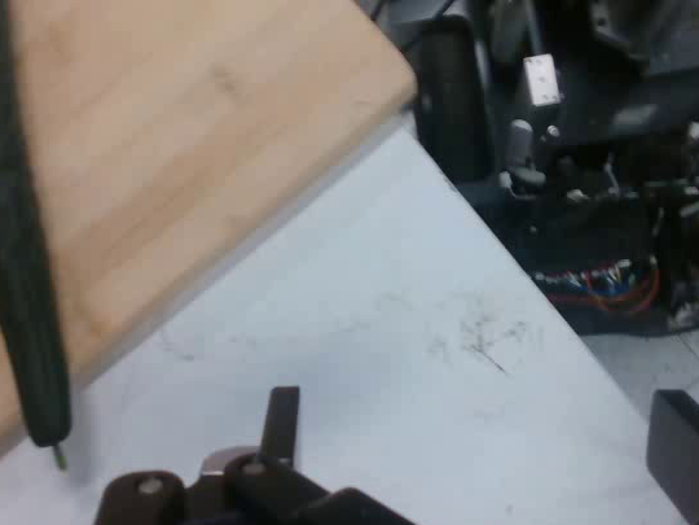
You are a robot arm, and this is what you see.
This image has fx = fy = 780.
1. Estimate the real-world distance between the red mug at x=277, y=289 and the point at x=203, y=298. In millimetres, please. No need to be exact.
not in frame
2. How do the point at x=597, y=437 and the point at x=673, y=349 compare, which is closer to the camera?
the point at x=597, y=437
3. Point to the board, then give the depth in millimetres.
x=196, y=128, 353 millimeters
